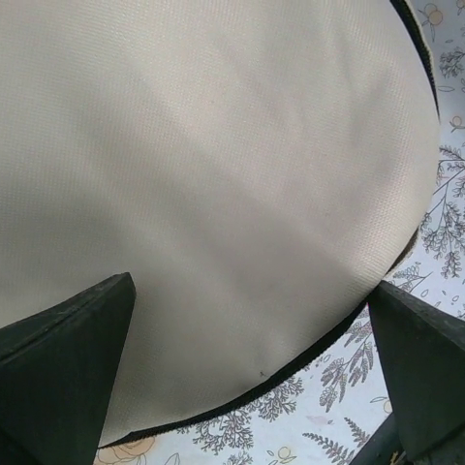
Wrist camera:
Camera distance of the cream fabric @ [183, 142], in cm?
about 15.2 cm

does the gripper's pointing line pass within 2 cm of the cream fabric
nope

